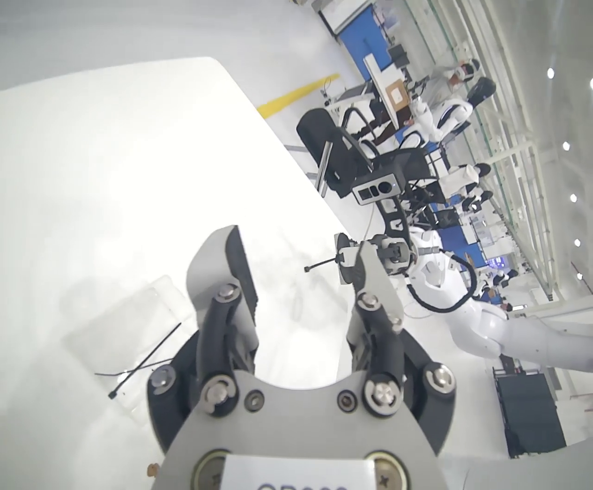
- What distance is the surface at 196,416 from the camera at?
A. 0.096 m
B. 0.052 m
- B
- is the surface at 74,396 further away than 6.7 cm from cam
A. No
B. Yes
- B
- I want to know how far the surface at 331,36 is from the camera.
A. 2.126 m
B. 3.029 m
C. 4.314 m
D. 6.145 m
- C
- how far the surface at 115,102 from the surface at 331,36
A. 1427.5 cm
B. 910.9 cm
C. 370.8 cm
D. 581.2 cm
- D
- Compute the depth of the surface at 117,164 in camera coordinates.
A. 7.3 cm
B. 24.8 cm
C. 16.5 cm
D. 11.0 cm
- B
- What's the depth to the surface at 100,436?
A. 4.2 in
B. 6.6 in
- B
